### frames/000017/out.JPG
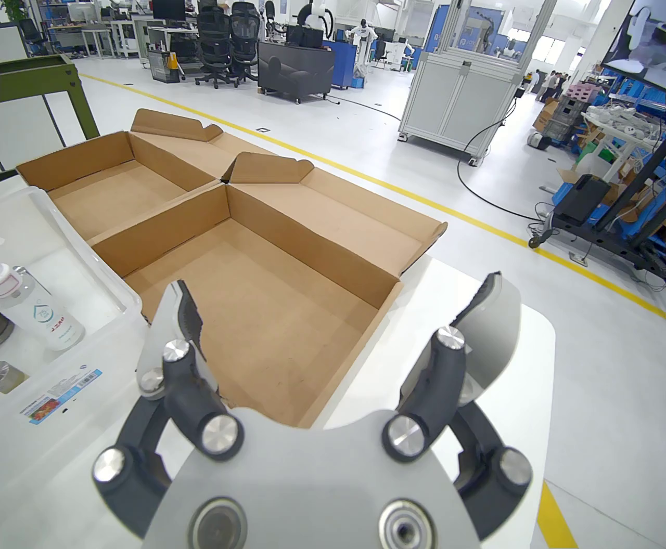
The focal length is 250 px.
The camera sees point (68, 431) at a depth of twenty-two centimetres.
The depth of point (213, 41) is three hundred five centimetres.
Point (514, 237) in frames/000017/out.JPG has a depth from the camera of one hundred sixty-three centimetres.
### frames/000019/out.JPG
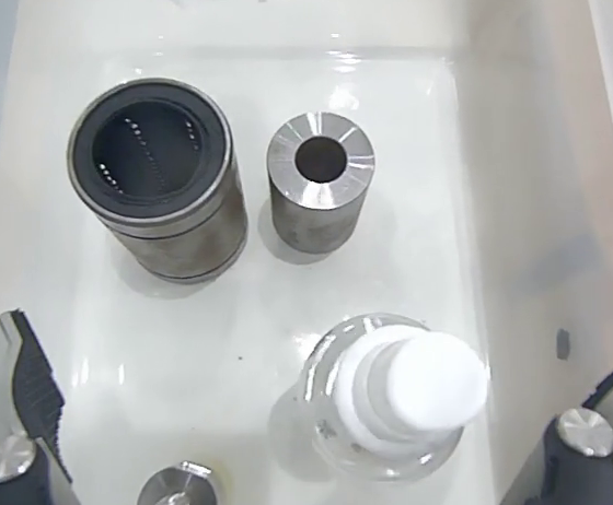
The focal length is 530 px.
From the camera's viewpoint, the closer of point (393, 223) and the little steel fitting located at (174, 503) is the little steel fitting located at (174, 503).
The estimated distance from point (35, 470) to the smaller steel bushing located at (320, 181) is fourteen centimetres.
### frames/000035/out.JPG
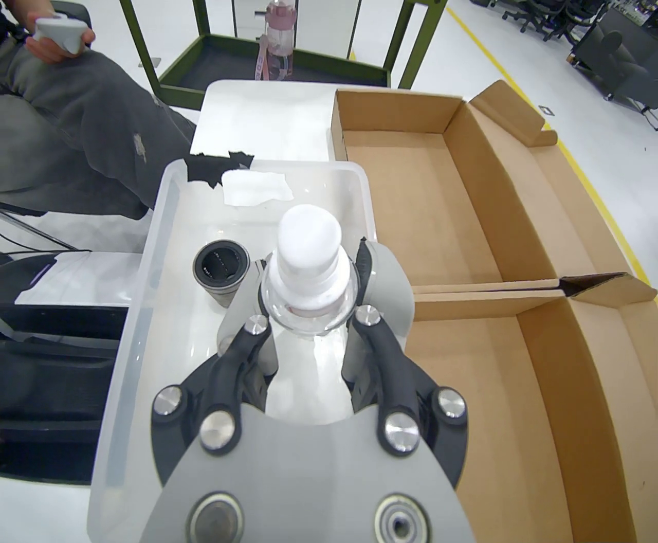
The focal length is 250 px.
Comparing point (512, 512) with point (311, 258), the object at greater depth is point (512, 512).
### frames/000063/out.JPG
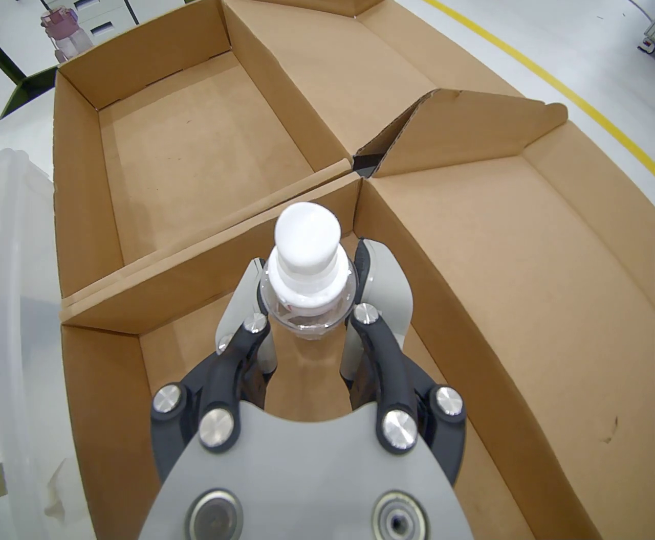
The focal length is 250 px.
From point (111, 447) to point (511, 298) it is twenty-five centimetres.
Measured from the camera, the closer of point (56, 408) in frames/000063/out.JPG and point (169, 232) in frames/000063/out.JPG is point (56, 408) in frames/000063/out.JPG.
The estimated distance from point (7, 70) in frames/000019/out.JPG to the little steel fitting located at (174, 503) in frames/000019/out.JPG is fifteen centimetres.
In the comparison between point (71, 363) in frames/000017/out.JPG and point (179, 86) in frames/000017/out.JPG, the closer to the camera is point (71, 363) in frames/000017/out.JPG.
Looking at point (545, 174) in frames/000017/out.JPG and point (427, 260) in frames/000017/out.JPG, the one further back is point (545, 174) in frames/000017/out.JPG.
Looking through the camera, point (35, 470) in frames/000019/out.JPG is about eight centimetres away.
